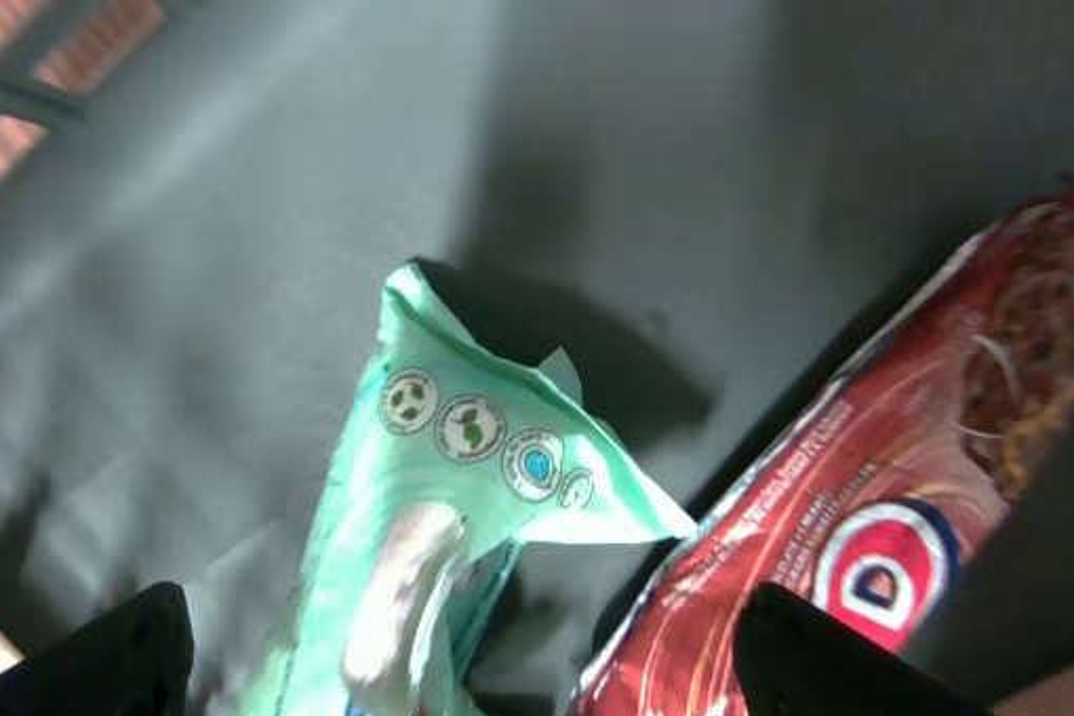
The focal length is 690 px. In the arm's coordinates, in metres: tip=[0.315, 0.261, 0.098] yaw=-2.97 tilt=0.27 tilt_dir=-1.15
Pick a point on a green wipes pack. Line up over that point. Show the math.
Green wipes pack: at (476, 470)
Going straight down, the gripper lands at: (469, 516)
Gap right in the picture ≈ 0.002 m
Gap up in the picture ≈ 0.009 m
Picture right, in the arm's axes = (cos(yaw), sin(yaw)) = (cos(-2.97), sin(-2.97)) = (-0.985, -0.171)
Picture up, in the arm's axes = (-sin(yaw), cos(yaw)) = (0.171, -0.985)
Move = gap right × picture right + gap up × picture up = 0.002 × (-0.985, -0.171) + 0.009 × (0.171, -0.985) = (0.000, -0.009) m
New position = tip + move = (0.315, 0.261) + (0.000, -0.009) = (0.315, 0.252) m
Distance to move = √(0.000² + (-0.009)²) = 0.009 m
Lined up to begin with (within 0.02 m)? 0.009 < 0.02, so yes
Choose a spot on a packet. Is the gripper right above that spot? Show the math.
Packet: at (868, 504)
Going straight down, the gripper lands at: (469, 516)
Gap right in the picture ≈ 0.081 m
Gap up in the picture ≈ 0.000 m
Picture right, in the arm's axes = (cos(yaw), sin(yaw)) = (cos(-2.97), sin(-2.97)) = (-0.985, -0.171)
Picture up, in the arm's axes = (-sin(yaw), cos(yaw)) = (0.171, -0.985)
Move = gap right × picture right + gap up × picture up = 0.081 × (-0.985, -0.171) + 0.000 × (0.171, -0.985) = (-0.080, -0.014) m
New position = tip + move = (0.315, 0.261) + (-0.080, -0.014) = (0.235, 0.247) m
Distance to move = √((-0.080)² + (-0.014)²) = 0.081 m
Lined up (within 0.02 m)? 0.081 ≥ 0.02, so no
